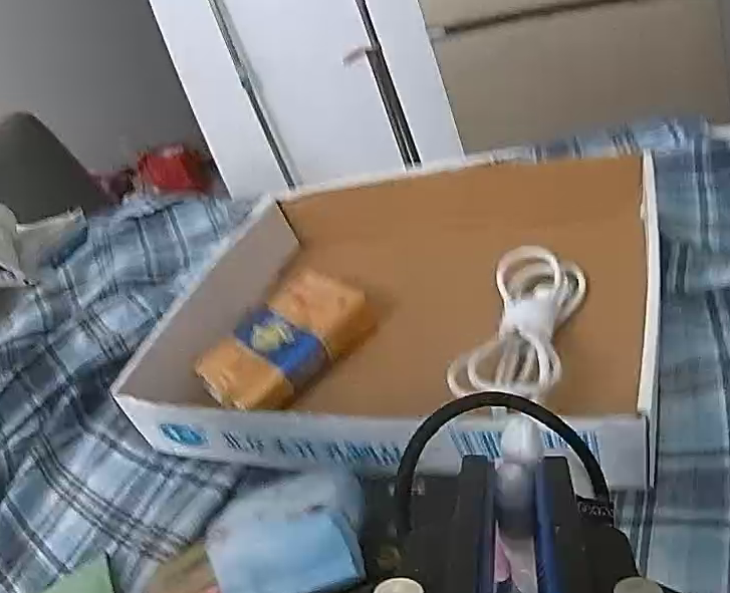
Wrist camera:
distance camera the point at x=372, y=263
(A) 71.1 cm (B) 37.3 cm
(B)
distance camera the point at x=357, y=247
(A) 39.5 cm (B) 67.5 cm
(A)
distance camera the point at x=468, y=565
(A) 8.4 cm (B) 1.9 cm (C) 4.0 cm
(A)
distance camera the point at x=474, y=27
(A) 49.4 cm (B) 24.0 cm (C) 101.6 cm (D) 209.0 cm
(C)
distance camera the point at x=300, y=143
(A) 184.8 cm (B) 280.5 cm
(A)
